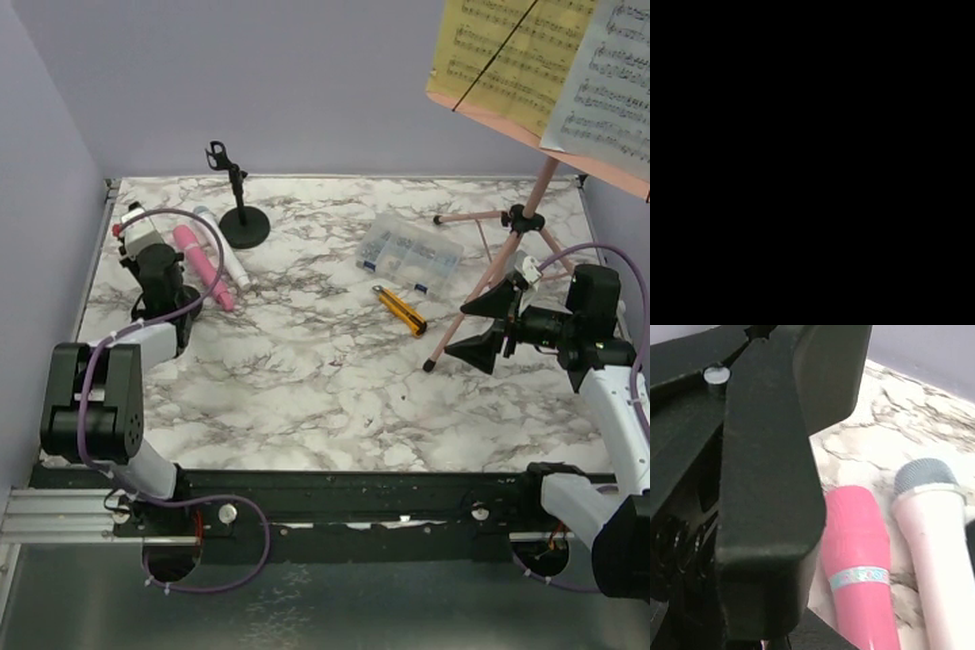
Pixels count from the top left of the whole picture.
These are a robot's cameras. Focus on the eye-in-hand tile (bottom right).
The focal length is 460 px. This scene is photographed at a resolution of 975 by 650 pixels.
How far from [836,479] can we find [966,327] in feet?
0.598

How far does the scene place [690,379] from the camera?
87 mm

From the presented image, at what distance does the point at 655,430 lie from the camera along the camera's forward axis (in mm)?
80

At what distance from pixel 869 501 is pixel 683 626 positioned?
0.725ft

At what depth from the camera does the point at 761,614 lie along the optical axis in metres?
0.061

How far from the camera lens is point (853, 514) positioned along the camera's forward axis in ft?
0.964

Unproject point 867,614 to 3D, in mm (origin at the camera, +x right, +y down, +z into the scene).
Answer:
(31, 73, 264)

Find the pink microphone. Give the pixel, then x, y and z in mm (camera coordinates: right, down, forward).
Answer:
[858,572], at (27, 51, 274)

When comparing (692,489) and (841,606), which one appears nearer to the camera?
(692,489)

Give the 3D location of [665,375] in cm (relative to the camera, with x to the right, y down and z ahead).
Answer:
(-2.8, -2.1, 8.5)

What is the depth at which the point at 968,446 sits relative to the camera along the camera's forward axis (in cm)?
41.9

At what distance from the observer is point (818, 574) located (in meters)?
0.310

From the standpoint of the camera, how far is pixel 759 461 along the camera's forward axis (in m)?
0.065

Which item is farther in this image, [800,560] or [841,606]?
[841,606]

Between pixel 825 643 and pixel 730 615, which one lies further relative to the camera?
pixel 825 643

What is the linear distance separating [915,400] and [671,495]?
39.7cm

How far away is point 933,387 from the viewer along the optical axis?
1.506 feet

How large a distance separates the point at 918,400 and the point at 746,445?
397 millimetres
